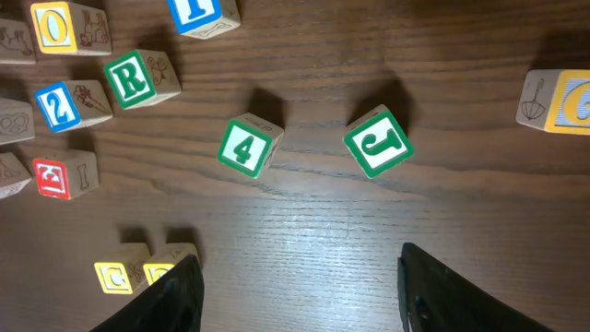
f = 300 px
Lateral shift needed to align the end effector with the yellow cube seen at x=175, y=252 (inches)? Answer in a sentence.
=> The lateral offset of the yellow cube seen at x=175, y=252 from the gripper fingertips is 3.8 inches to the left.
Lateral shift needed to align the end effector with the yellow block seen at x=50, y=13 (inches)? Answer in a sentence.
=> The lateral offset of the yellow block seen at x=50, y=13 from the gripper fingertips is 6.1 inches to the left.
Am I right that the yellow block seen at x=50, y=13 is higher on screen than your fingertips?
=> Yes.
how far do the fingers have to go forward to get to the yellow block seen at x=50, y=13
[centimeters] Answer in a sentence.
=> Looking down the gripper's axis, the fingertips are behind the yellow block seen at x=50, y=13 by 13.8 centimeters.
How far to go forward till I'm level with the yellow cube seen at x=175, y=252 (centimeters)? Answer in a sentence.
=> Looking down the gripper's axis, the fingertips are behind the yellow cube seen at x=175, y=252 by 11.8 centimeters.
